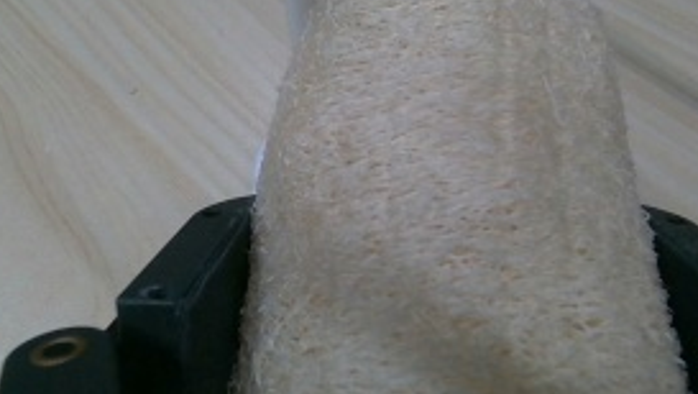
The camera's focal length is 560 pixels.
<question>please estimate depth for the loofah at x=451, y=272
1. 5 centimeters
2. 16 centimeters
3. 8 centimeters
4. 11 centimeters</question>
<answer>1</answer>
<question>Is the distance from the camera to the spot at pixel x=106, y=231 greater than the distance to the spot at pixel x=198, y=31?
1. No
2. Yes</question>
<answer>1</answer>
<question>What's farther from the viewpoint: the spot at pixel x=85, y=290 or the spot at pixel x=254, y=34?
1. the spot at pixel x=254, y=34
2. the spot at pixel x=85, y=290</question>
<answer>1</answer>
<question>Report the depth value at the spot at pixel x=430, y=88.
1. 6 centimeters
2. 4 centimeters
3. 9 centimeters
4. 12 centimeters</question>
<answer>1</answer>
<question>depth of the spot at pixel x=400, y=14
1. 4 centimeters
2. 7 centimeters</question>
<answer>2</answer>
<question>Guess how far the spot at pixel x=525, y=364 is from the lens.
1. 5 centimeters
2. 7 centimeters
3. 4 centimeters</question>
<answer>1</answer>
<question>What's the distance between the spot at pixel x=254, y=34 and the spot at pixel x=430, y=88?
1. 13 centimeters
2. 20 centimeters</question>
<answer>1</answer>
